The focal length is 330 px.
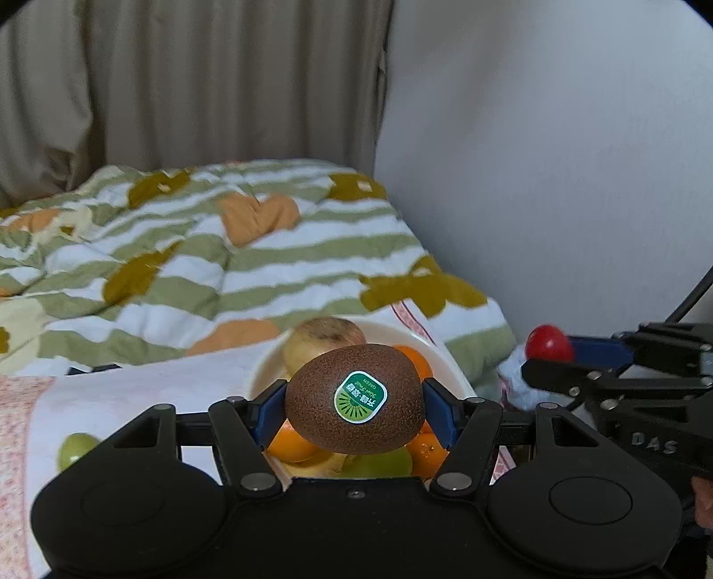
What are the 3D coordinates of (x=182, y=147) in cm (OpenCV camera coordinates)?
(-68.5, -63.6, 105.6)

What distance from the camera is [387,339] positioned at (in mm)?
339

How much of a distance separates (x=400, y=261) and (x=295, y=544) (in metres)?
0.73

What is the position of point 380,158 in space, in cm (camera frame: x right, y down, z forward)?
(8.6, -59.9, 121.8)

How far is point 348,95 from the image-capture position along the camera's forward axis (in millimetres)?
1131

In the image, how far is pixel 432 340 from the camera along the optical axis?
1.226 feet

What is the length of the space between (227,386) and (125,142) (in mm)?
1194

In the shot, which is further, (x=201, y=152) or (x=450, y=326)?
(x=201, y=152)

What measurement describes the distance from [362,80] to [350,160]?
1.212ft

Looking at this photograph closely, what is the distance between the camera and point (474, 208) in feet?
2.77

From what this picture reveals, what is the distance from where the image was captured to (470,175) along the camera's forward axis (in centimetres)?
81.9

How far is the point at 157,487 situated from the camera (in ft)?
0.17

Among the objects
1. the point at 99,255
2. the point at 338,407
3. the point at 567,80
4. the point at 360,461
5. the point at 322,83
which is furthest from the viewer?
the point at 322,83

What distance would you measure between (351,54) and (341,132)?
0.35 m

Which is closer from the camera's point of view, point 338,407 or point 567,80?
point 338,407

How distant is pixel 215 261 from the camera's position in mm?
662

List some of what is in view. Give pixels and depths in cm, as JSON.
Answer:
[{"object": "white cloth", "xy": [147, 392], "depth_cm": 27.3}, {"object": "plain pale wall", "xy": [556, 156], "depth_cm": 56.3}]

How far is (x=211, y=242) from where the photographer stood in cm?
66.9
